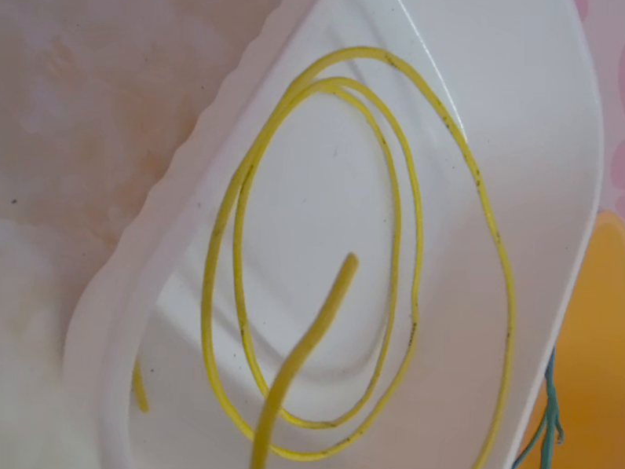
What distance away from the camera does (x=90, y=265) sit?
0.519 feet

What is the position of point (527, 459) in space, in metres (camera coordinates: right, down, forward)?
(0.139, 0.140, 0.350)

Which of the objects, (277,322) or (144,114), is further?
(277,322)

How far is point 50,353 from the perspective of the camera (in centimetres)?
14.9

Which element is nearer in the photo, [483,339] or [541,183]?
[483,339]

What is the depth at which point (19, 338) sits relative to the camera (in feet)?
0.468

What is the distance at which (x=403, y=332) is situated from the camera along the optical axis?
260 millimetres

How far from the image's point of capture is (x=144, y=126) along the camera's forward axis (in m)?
0.173

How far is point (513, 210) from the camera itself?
0.273 metres

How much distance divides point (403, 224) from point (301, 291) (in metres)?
0.072

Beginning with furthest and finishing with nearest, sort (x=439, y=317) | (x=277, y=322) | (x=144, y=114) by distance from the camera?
(x=439, y=317)
(x=277, y=322)
(x=144, y=114)

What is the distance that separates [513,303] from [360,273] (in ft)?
0.221

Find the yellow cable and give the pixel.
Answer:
(412,207)

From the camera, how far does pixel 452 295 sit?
0.265 meters

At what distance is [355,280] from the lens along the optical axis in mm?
241

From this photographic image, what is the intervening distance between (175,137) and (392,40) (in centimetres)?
12.1

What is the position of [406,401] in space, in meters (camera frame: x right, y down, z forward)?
(0.041, 0.072, 0.238)

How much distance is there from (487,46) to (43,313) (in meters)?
0.214
